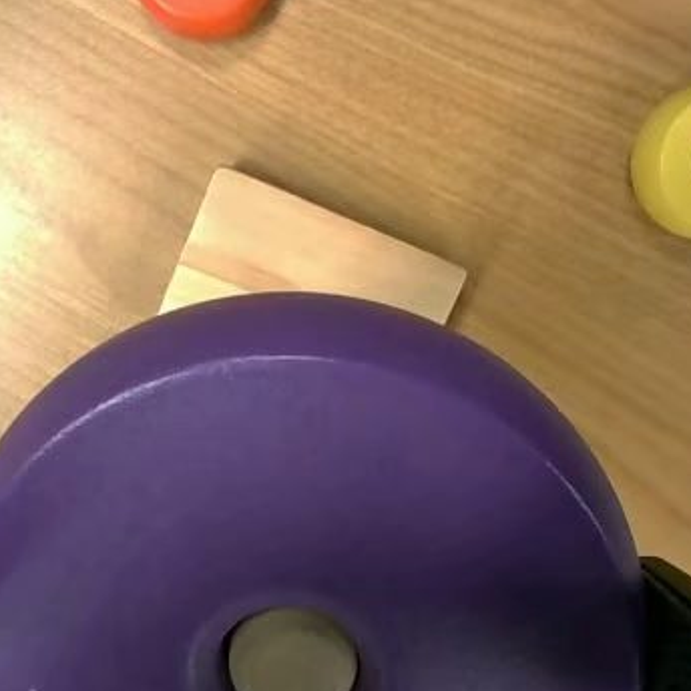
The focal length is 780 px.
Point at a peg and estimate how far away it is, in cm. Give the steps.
Pixel: (296, 665)
Endpoints: (227, 666), (356, 666)
Size in pixels = 356 - 227 = 129 px
True size ≈ 1.3 cm
Depth = focal length · true size / size in pixels = 780 · 1.3 / 129 = 7.9 cm
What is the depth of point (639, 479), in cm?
27.4
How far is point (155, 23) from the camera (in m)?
0.248
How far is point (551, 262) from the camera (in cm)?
26.1
